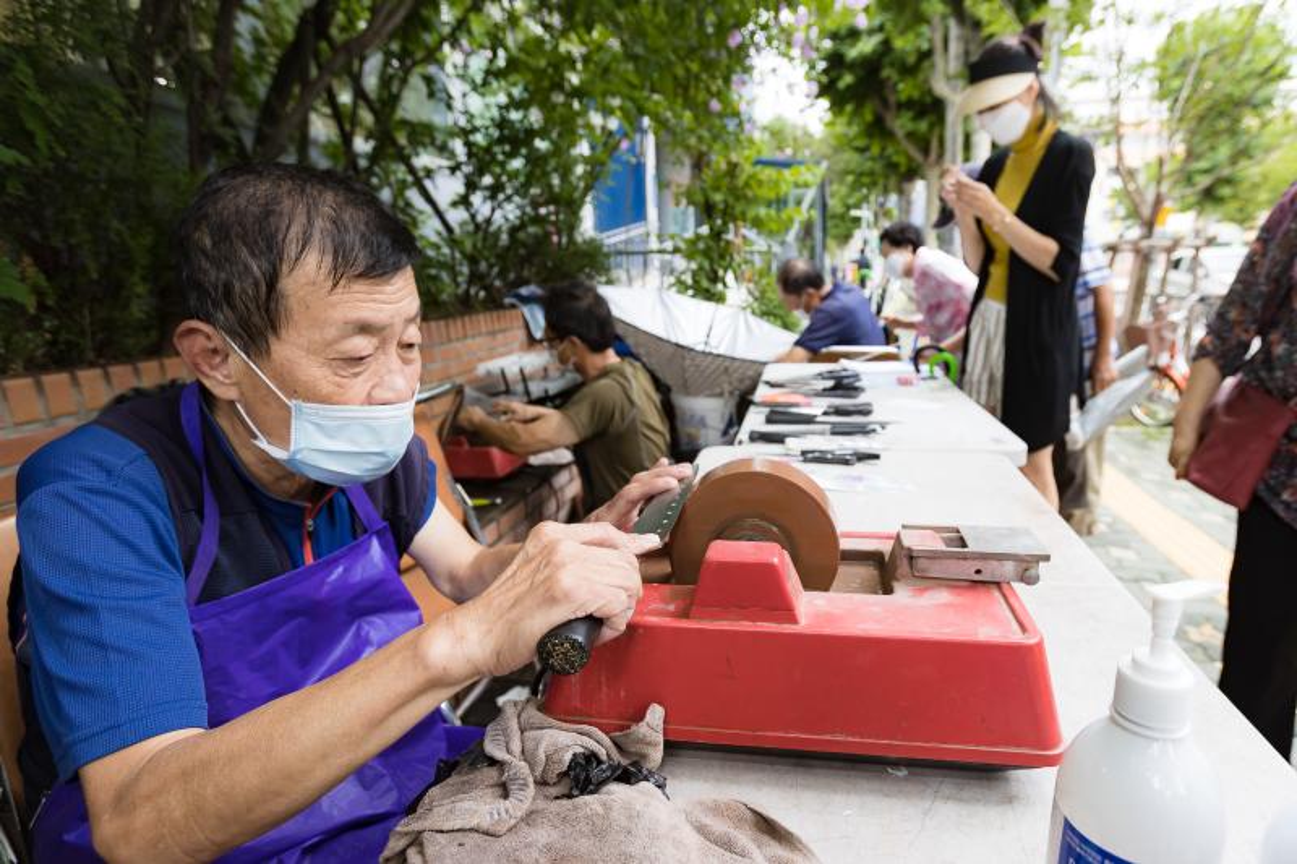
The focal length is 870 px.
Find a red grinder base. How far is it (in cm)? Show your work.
Location: (827, 667)
Edges: (555, 676), (1046, 681)
Size in pixels = sqrt((1046 - 555)^2 + (681 - 676)^2) = 491 px
True size ≈ 35.3 cm
Depth = focal length * true size / size in pixels = 870 * 35.3 / 491 = 62.5 cm
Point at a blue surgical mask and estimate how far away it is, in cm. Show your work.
Location: (338, 436)
Edges: (239, 412), (404, 449)
Size in pixels = sqrt((404 - 239)^2 + (449 - 412)^2) = 169 px
True size ≈ 14.1 cm
Depth = focal length * true size / size in pixels = 870 * 14.1 / 169 = 72.6 cm
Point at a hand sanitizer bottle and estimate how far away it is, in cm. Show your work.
Location: (1143, 764)
Edges: (1121, 861), (1179, 582)
Size in pixels = sqrt((1179 - 1121)^2 + (861 - 582)^2) = 285 px
True size ≈ 14.2 cm
Depth = focal length * true size / size in pixels = 870 * 14.2 / 285 = 43.3 cm
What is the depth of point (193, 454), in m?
0.708
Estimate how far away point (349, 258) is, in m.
0.681
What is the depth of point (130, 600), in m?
0.607
